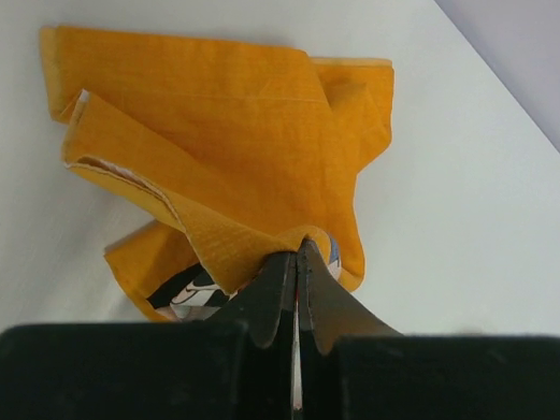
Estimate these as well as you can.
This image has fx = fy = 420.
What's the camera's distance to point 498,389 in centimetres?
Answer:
The depth is 3.1 centimetres.
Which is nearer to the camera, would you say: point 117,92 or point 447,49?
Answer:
It looks like point 117,92 is nearer.
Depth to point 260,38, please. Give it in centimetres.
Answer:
Close to 40.2 centimetres.
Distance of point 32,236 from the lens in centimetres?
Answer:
Around 35.0 centimetres.
